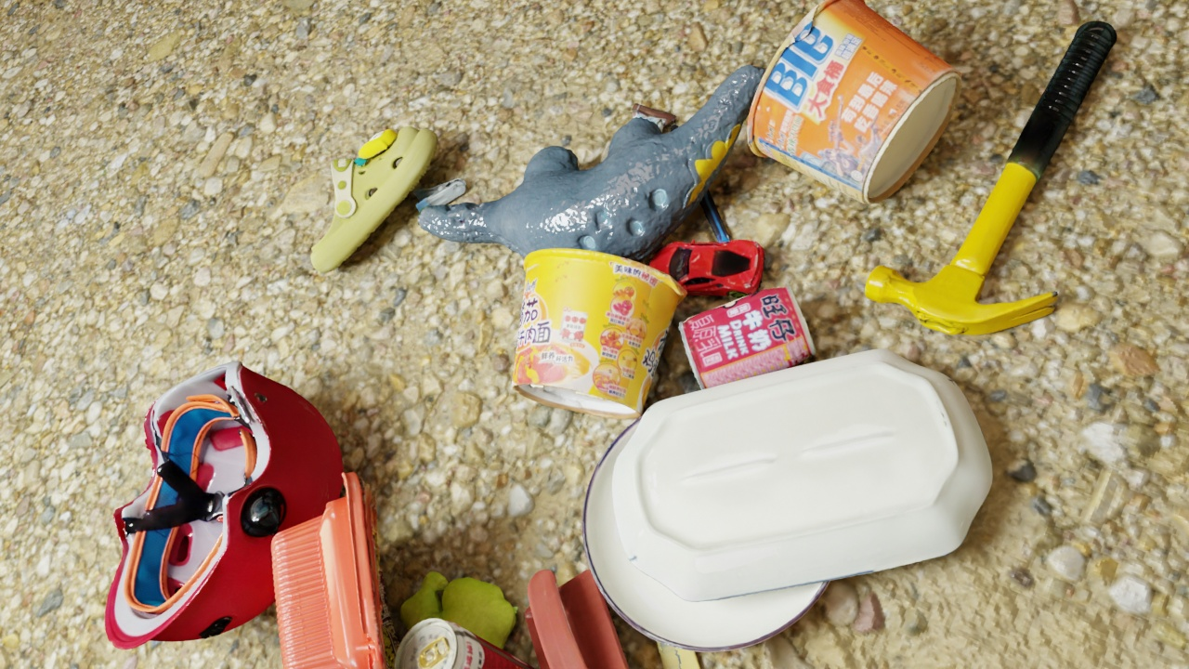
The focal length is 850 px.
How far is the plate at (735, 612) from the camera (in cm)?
63.7
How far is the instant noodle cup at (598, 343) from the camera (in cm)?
69.8
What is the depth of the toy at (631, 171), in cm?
77.5
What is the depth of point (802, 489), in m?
0.584
